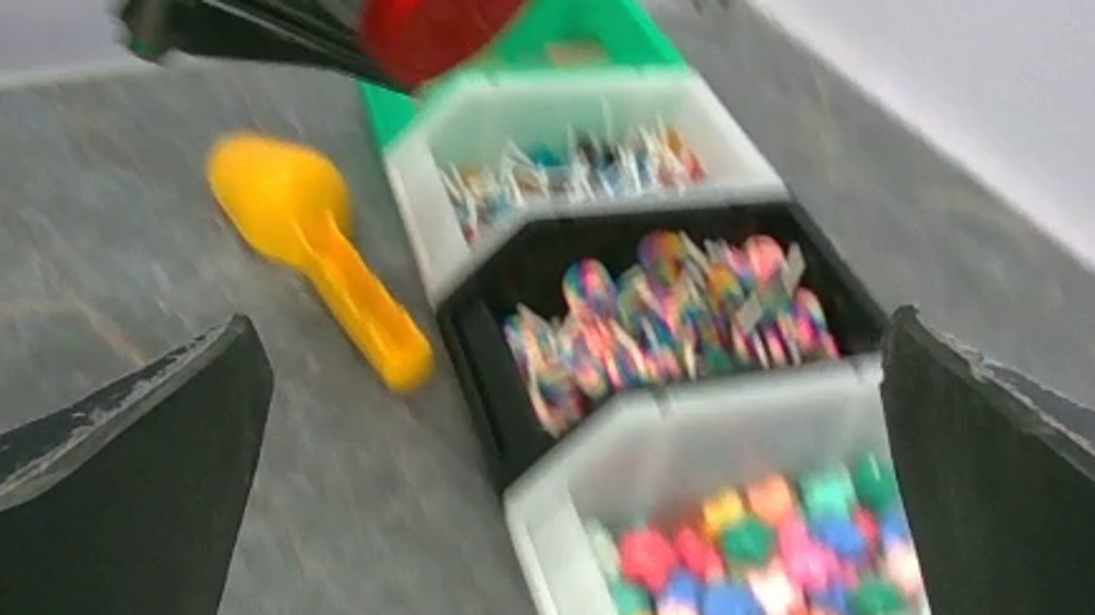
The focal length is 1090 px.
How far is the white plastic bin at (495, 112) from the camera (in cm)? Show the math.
Physical size ≈ 18.6 cm
Opposite edges: (399, 205), (719, 105)
Size in the image = sqrt((719 - 399)^2 + (205 - 105)^2) = 335 px
Depth = focal length * physical size / size in the image = 1090 * 18.6 / 335 = 60.5 cm
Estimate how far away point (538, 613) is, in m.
0.422
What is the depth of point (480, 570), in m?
0.434
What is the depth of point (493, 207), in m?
0.587
